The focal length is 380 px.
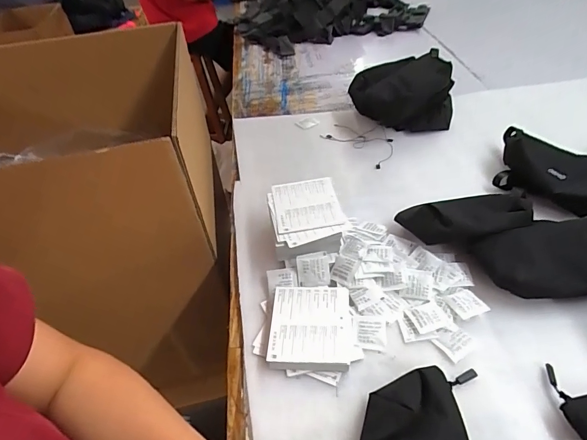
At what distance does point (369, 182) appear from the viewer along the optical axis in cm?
67.7

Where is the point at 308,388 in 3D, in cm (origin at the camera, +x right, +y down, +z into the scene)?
(1.7, 18.5, 42.1)

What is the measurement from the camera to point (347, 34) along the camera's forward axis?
1.47 meters

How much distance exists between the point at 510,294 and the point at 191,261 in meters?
0.46

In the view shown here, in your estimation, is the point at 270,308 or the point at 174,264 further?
the point at 174,264

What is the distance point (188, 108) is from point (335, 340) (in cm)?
66.9

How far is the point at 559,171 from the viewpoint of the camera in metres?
0.61

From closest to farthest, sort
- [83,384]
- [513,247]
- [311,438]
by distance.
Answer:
[83,384] → [311,438] → [513,247]

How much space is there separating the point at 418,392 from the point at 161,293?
456mm

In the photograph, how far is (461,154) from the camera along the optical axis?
720 millimetres

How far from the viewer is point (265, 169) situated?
29.12 inches

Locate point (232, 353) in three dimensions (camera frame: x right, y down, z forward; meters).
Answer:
(-0.074, 0.162, 0.469)

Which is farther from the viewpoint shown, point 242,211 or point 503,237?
point 242,211

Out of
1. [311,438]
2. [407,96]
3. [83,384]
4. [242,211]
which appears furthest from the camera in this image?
[407,96]

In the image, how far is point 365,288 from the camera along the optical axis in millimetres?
494

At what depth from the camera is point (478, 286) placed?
1.615 ft

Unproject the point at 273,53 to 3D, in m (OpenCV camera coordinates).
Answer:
(-0.060, -0.511, 1.185)

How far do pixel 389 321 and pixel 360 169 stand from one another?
32.8 cm

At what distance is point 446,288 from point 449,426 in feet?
0.60

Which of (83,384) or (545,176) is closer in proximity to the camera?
(83,384)

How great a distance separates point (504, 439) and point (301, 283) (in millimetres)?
276

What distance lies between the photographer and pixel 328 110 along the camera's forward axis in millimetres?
910

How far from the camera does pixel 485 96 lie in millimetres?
913
